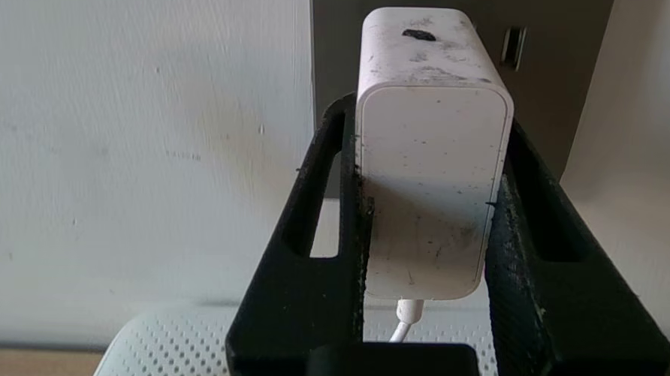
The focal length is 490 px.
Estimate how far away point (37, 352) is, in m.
0.233
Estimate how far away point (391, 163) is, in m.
0.100
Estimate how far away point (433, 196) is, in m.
0.104
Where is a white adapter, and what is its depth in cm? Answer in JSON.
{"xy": [433, 109], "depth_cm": 9.4}
